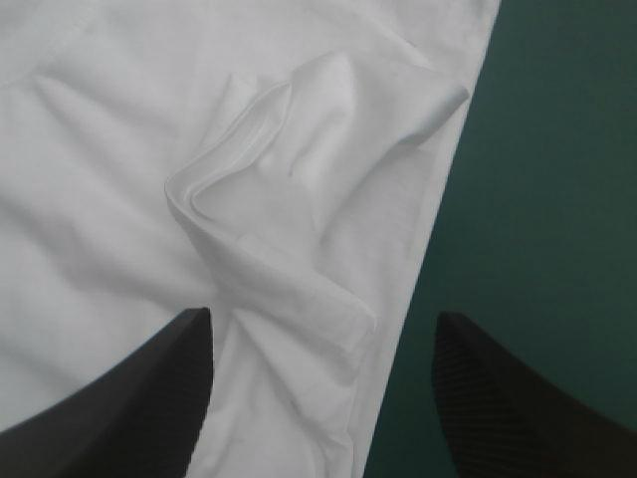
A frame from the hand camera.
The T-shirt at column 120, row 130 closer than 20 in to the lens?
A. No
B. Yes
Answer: B
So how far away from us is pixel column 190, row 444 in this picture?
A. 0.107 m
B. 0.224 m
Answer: A
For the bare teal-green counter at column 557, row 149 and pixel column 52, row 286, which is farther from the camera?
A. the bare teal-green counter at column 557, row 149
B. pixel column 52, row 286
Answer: B
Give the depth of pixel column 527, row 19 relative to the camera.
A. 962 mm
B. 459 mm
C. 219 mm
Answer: C
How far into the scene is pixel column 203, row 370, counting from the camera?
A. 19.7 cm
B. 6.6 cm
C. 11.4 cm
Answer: C
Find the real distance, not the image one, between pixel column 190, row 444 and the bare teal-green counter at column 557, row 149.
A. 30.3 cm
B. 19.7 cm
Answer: B
